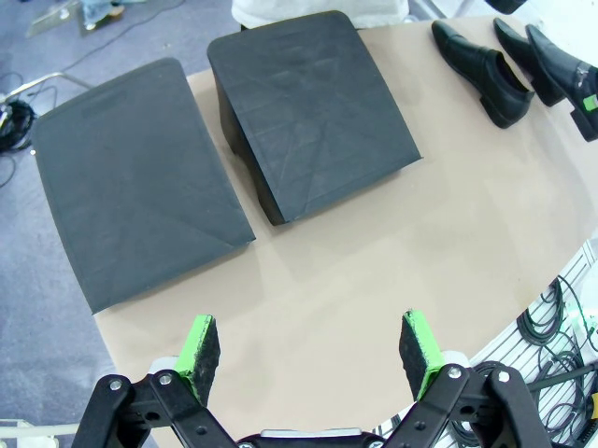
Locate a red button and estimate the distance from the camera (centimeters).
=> Red button not found.
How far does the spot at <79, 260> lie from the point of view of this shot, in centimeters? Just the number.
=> 32.6
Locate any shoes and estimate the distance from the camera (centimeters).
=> <481, 70>, 51.8 centimetres
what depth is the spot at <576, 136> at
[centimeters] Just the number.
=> 61.1
